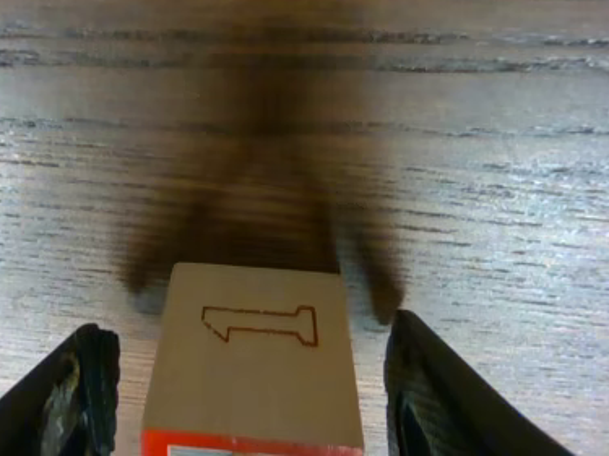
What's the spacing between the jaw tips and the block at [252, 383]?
0.023 m.

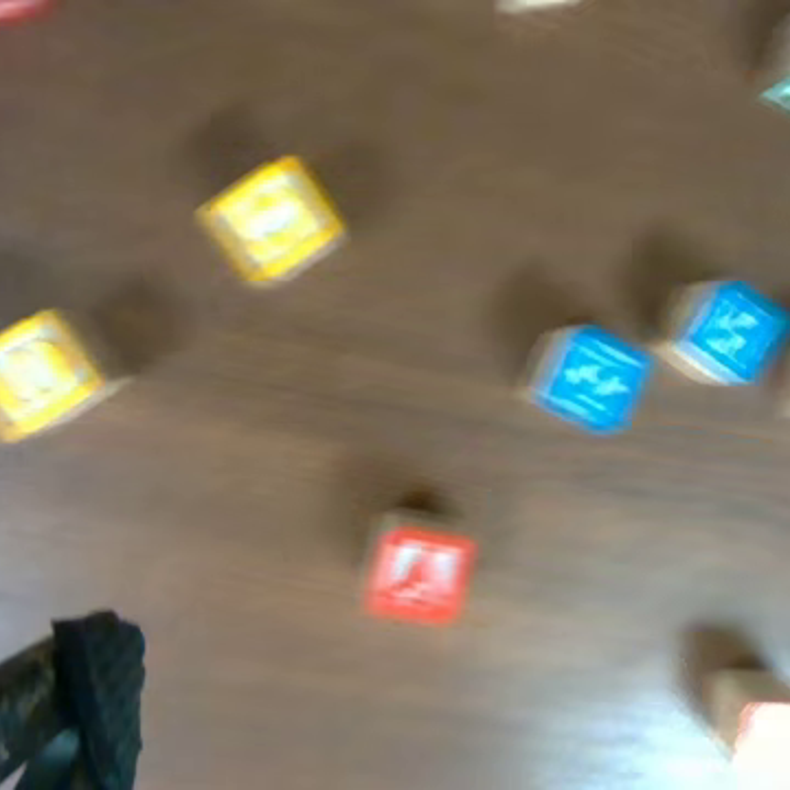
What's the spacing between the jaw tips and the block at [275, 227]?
0.183 m.

